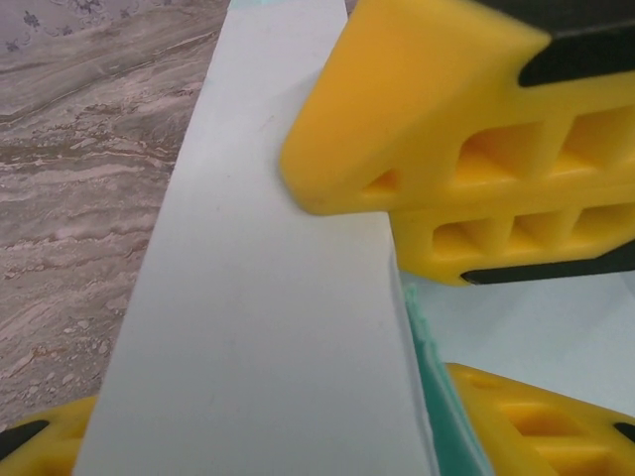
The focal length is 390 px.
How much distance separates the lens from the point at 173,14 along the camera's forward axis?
0.414 metres

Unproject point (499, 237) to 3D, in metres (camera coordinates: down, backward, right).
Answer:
(0.000, -0.067, 0.031)

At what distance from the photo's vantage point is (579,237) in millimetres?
70

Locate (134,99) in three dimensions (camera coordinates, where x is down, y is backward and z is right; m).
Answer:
(-0.106, -0.295, -0.144)

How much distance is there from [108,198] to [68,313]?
0.076 meters

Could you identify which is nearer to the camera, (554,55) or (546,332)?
(554,55)

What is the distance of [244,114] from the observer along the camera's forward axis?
0.079 metres

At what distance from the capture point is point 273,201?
0.063m

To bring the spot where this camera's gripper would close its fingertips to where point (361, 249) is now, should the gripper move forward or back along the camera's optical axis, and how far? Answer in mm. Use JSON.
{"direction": "back", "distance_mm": 36}

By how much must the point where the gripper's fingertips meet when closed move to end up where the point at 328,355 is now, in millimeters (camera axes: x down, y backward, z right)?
(-21, 45, -1)

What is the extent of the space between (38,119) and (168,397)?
32.0 cm

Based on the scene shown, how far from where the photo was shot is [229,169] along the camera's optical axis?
0.226ft

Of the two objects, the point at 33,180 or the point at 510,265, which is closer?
the point at 510,265

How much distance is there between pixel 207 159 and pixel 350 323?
41mm

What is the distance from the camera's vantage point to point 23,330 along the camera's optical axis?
6.54 inches

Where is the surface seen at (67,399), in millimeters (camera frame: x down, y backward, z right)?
(61, -146, -97)

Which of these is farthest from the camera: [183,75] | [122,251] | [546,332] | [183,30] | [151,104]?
[183,30]

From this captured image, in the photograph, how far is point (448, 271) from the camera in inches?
2.91

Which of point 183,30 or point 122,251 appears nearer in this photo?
point 122,251

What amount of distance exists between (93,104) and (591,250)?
1.088ft

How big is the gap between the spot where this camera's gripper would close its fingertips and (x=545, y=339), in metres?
0.109

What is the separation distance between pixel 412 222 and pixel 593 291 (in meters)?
0.147

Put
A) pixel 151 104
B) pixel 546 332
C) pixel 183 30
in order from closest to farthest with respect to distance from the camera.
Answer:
pixel 546 332 < pixel 151 104 < pixel 183 30

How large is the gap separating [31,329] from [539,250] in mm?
195

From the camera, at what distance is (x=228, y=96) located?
8.5cm

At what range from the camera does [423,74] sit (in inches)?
1.95

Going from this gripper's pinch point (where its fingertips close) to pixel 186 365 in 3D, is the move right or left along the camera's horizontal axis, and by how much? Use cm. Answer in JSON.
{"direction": "left", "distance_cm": 1.8}
